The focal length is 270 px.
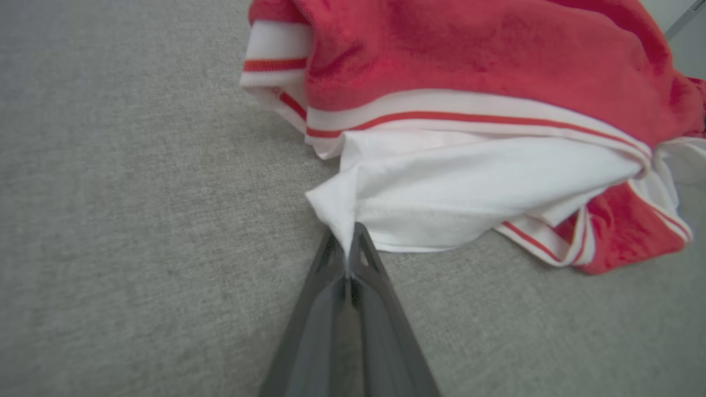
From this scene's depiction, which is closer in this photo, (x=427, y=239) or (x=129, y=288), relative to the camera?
(x=129, y=288)

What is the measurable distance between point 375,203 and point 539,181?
0.07 meters

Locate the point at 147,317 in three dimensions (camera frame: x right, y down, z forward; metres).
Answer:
(-0.057, 0.033, 0.073)

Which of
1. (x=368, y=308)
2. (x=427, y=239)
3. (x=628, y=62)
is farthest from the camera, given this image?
(x=628, y=62)

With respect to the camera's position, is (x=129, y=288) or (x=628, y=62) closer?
(x=129, y=288)

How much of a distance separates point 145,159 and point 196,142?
18 millimetres

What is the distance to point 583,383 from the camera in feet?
0.33

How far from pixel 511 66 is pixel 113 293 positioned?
0.16 m

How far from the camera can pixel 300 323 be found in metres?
0.06

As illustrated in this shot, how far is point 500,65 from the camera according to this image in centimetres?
11.5

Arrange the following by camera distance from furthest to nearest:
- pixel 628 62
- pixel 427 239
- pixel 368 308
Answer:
pixel 628 62 → pixel 427 239 → pixel 368 308

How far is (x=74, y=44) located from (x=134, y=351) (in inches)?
5.65

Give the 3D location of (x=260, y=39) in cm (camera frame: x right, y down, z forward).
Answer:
(-2.8, -4.8, 8.3)

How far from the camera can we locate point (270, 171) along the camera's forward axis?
107 millimetres

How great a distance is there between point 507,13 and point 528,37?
16 millimetres

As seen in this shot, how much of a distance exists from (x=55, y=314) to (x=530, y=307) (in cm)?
15.9

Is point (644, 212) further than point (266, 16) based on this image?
Yes

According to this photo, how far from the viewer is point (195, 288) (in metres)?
0.08

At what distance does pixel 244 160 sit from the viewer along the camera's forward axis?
106 mm

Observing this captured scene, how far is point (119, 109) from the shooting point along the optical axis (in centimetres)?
10.6

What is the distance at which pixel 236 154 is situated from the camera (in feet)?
0.35

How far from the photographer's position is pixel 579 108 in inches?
4.66

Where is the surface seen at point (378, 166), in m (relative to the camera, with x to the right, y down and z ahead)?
(0.009, -0.011, 0.099)
